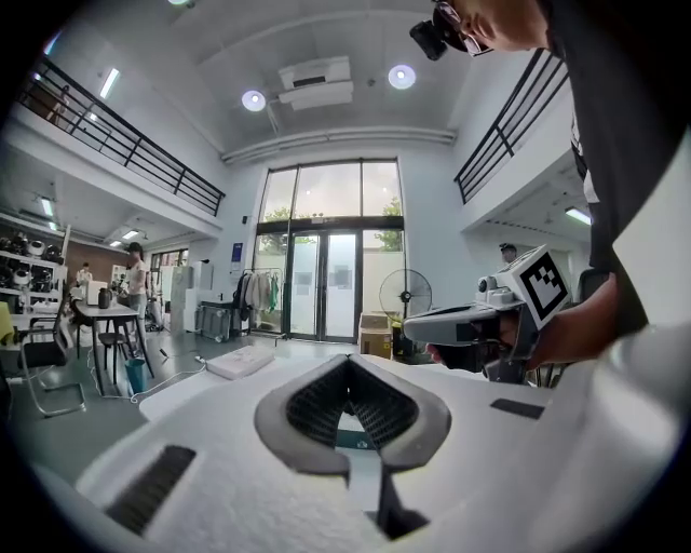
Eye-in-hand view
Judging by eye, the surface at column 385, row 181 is 3.58 m from the camera.
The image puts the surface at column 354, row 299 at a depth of 3.38 m.
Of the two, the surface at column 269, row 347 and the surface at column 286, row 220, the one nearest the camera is the surface at column 269, row 347.
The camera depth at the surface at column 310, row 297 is 3.50 m.
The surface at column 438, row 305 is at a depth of 2.92 m.
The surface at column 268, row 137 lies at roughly 3.48 m from the camera.
